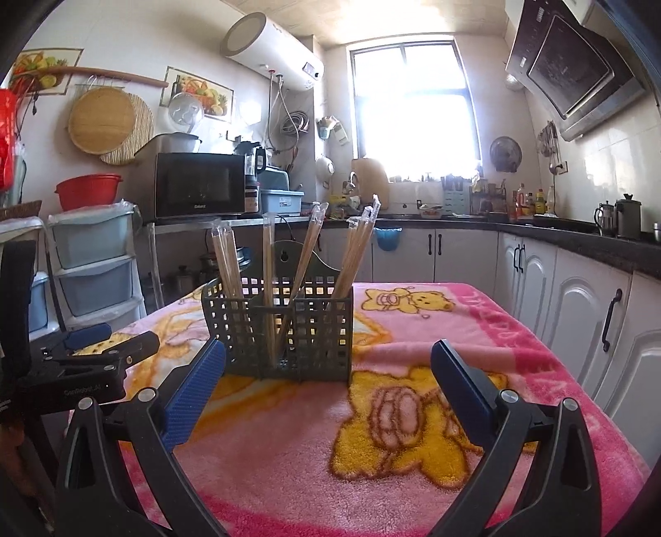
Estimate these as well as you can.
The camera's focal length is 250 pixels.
In camera coordinates, the spot at (473, 127) has a depth of 1.69m.
As for the spot at (513, 207) and the spot at (503, 238), the farther away is the spot at (513, 207).
The camera is separated from the spot at (260, 238) by 1.83m.
Ranking the spot at (400, 434) and the spot at (118, 307) by depth, the farther comes out as the spot at (118, 307).
The distance between the camera and the spot at (369, 146) comes out to 2.12m.
A straight line from the spot at (503, 238) to the spot at (513, 207) would be 0.59m long.
The real-world distance between the spot at (400, 434) and the spot at (473, 127) is approximately 2.39m.
